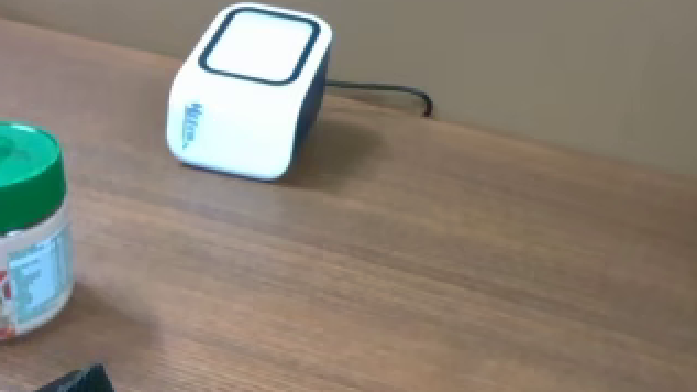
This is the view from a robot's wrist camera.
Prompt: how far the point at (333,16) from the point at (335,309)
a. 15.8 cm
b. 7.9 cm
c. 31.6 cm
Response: c

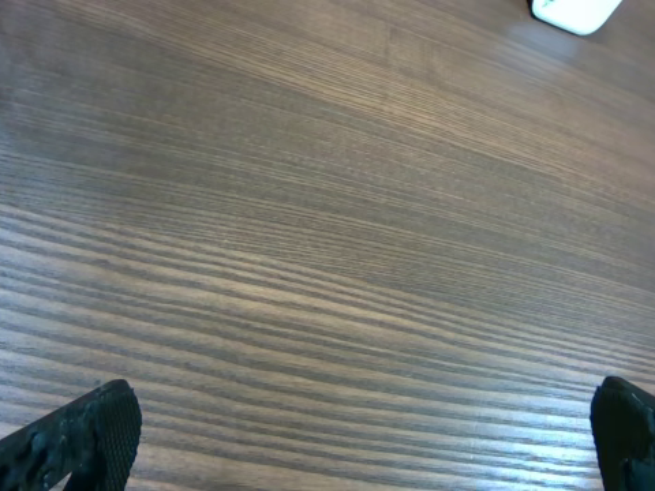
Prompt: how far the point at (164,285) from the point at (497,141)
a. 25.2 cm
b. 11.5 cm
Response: a

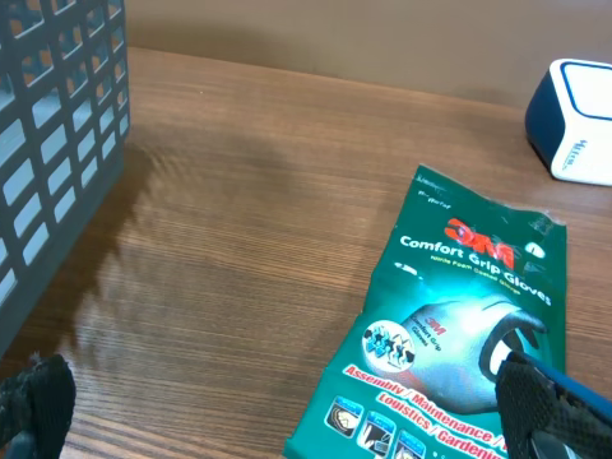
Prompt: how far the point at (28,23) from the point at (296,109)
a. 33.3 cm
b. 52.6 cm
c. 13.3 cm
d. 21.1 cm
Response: a

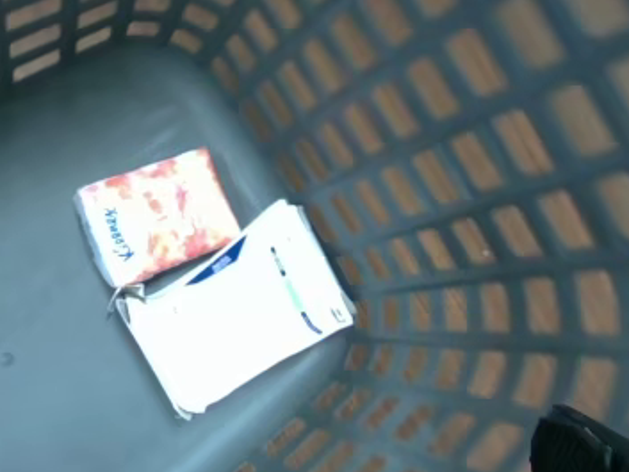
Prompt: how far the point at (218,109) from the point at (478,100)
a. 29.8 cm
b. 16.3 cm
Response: b

